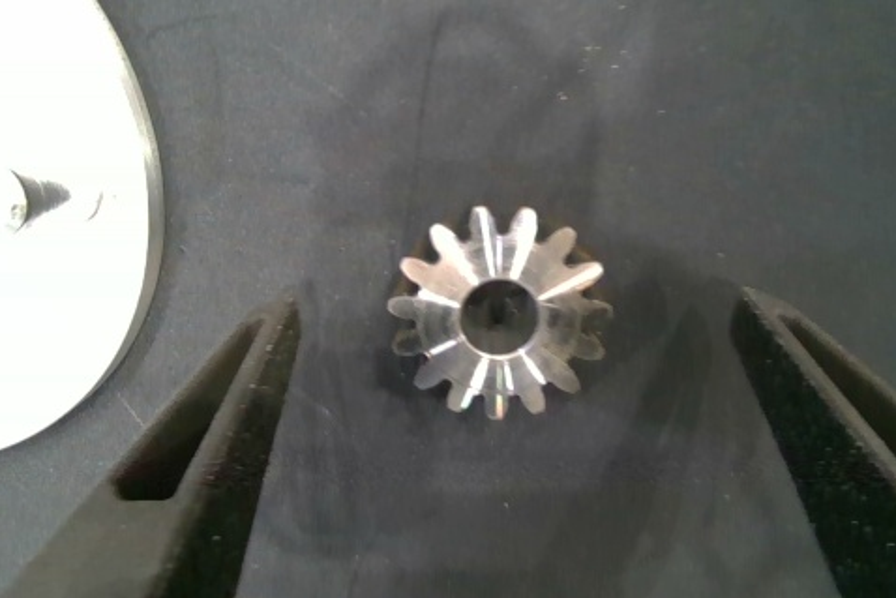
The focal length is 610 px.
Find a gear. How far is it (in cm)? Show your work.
Location: (501, 310)
Endpoints: (483, 393), (517, 213)
Span in pixels = sqrt((517 - 483)**2 + (393 - 213)**2) = 183 px
Actual span ~ 3.6 cm
Depth = focal length * actual span / span in pixels = 610 * 3.6 / 183 = 12.0 cm
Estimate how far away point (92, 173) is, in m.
0.125
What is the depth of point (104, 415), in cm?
15.0
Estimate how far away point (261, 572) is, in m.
0.163
